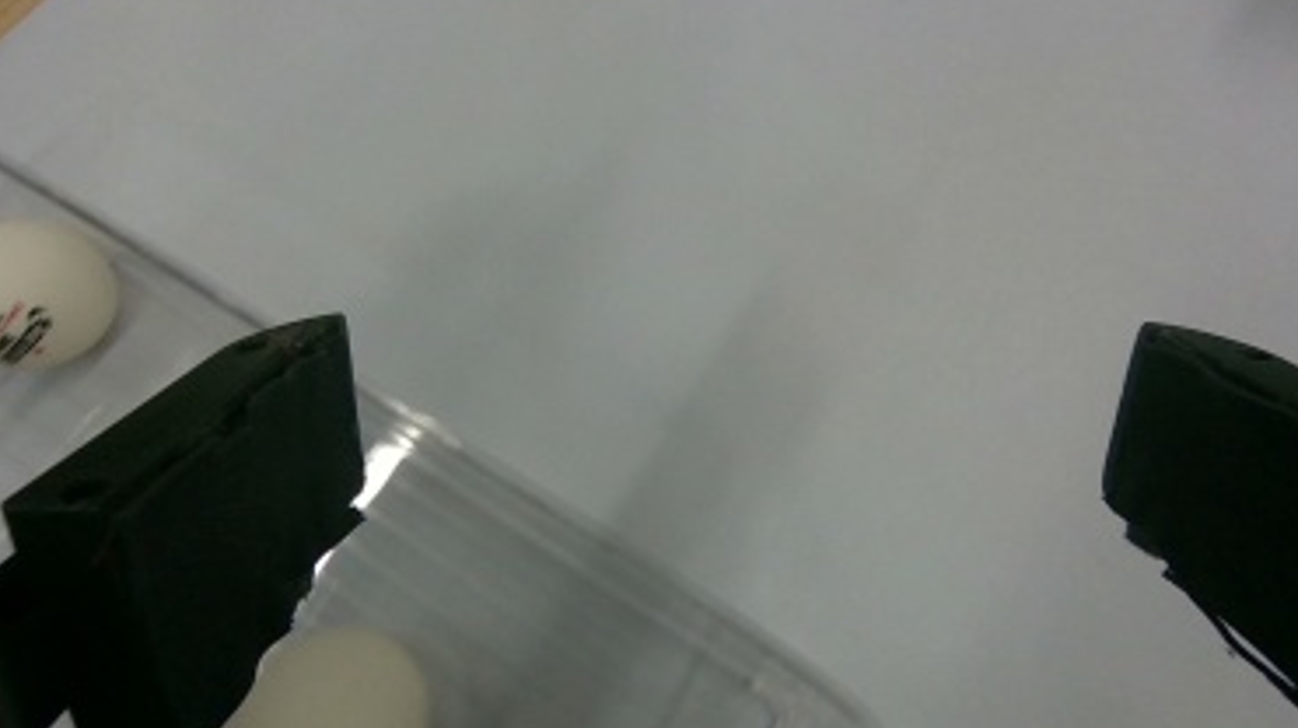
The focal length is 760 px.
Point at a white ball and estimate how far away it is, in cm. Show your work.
Position in the image: (19, 292)
Opposite edges: (19, 222), (19, 365)
Apparent size = 365 - 222 = 143 px
Actual size ~ 3.7 cm
Distance = focal length * actual size / apparent size = 760 * 3.7 / 143 = 19.7 cm
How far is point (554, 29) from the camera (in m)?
0.269
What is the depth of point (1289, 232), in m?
0.250
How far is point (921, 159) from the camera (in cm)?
25.6
